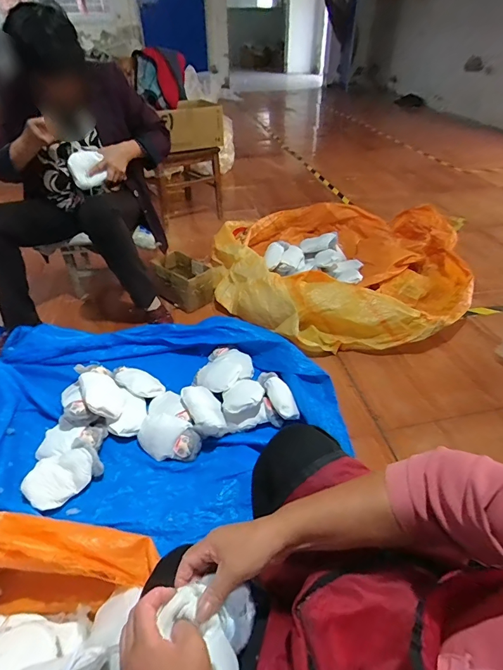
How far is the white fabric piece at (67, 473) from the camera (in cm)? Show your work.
Endpoints: (27, 501), (97, 448)
Real span ≈ 22.8 cm
Span in the image = √((97 - 27)² + (501 - 448)²) = 88 px
Focal length ≈ 380 px
Distance from the camera = focal length × real span / span in the image = 380 × 22.8 / 88 = 98.5 cm
